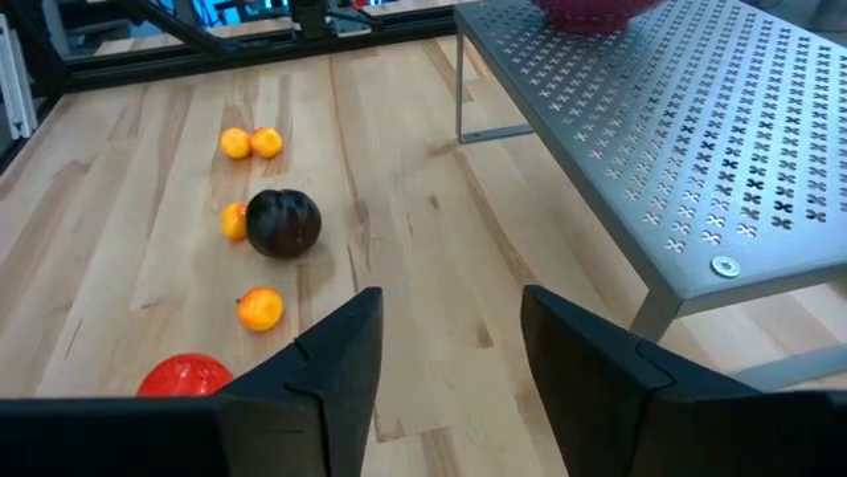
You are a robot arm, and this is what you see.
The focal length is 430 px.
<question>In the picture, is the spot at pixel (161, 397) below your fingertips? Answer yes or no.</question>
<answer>yes</answer>
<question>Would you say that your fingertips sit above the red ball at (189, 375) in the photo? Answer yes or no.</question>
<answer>yes</answer>
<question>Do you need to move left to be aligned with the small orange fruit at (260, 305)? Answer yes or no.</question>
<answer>yes</answer>
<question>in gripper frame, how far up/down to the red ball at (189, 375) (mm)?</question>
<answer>106 mm down</answer>
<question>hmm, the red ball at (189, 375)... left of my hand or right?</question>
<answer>left</answer>
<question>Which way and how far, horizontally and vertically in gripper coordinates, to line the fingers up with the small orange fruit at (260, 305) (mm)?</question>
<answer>124 mm left, 95 mm down</answer>
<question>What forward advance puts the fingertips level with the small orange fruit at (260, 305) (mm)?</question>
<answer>171 mm</answer>
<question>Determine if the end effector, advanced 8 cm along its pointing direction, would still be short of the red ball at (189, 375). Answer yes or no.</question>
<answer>yes</answer>
